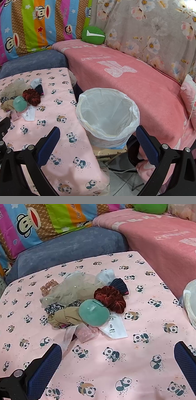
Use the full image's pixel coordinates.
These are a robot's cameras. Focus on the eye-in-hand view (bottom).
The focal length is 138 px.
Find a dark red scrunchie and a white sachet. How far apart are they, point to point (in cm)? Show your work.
Dark red scrunchie: pixel (110, 298), depth ≈ 32.3 cm
White sachet: pixel (114, 329), depth ≈ 30.9 cm
Offset across the image ≈ 7.2 cm
Depth offset = 32.3 − 30.9 = 1.4 cm
Distance = √(offset across the image² + depth offset²) = √(7.2² + 1.4²) = 7.3 cm
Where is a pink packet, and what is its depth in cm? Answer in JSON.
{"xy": [86, 334], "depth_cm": 30.0}
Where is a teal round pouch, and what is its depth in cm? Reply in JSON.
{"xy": [93, 312], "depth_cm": 30.0}
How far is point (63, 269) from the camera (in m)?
0.542
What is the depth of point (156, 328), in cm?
31.3
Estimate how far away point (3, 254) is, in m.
0.712
